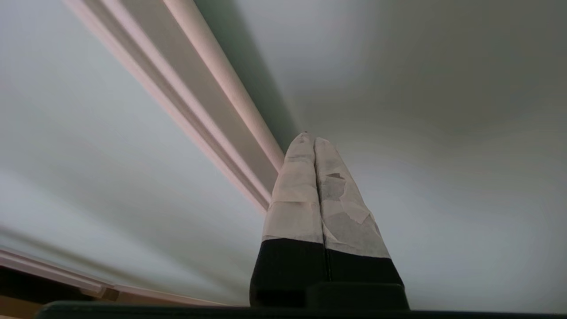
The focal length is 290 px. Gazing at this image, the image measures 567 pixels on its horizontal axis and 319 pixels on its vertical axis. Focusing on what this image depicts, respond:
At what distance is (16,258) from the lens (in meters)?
0.708

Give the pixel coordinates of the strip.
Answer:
[212,102]
